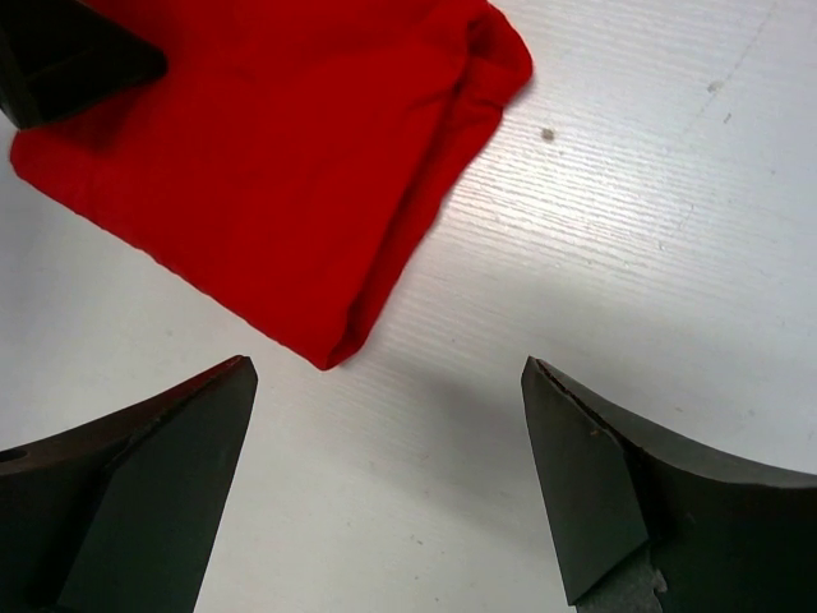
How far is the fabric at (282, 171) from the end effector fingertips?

About 16.2 cm

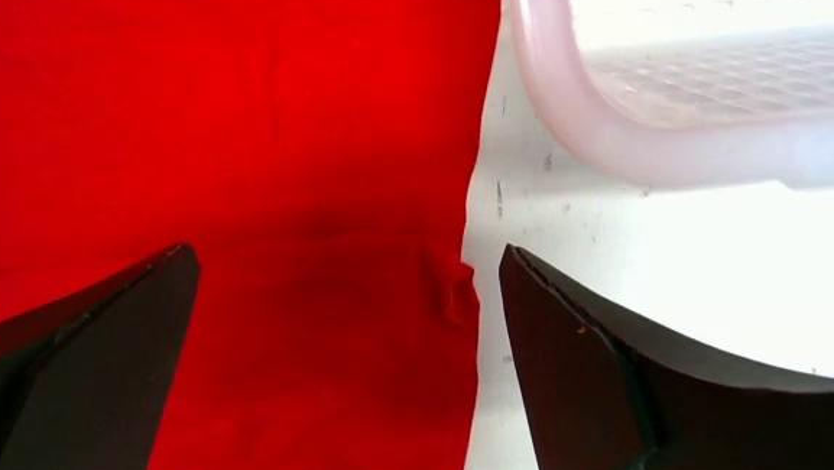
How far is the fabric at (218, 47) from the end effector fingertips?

About 11.0 cm

